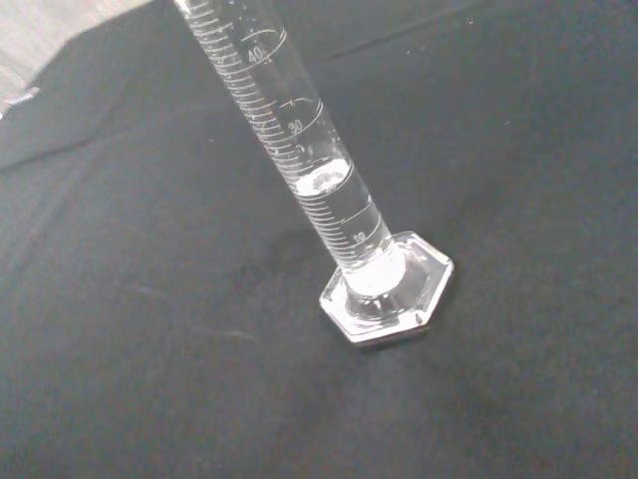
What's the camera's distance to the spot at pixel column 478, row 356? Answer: Close to 24cm.
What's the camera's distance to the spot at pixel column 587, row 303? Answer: Close to 23cm.
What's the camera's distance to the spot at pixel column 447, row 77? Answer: Close to 39cm.
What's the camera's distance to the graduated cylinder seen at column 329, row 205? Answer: Close to 23cm.
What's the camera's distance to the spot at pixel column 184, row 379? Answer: Close to 30cm.
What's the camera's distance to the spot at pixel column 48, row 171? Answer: Close to 56cm.
